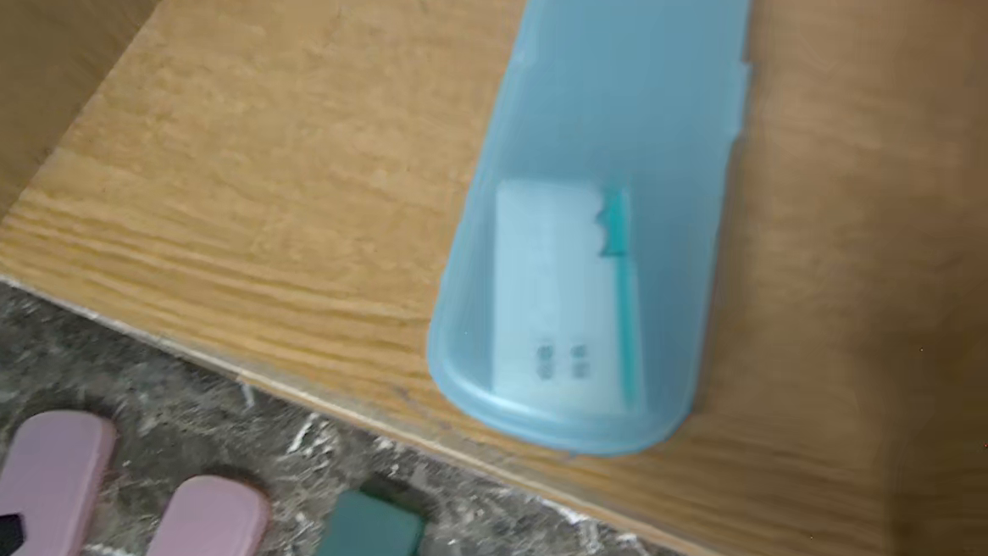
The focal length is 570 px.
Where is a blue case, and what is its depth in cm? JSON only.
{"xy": [568, 325], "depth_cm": 15.6}
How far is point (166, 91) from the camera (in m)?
0.211
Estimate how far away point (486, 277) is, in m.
0.163
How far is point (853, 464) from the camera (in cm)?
16.0
